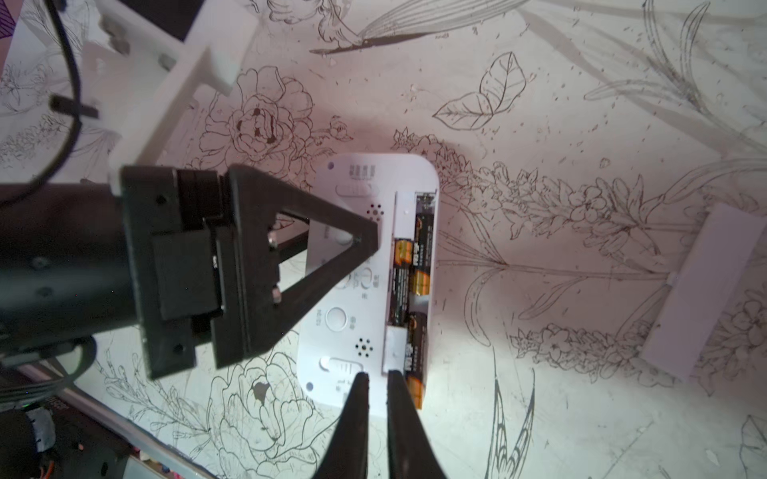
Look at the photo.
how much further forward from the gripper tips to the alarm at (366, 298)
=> About 58mm.
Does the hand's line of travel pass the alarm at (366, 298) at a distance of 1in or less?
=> Yep.
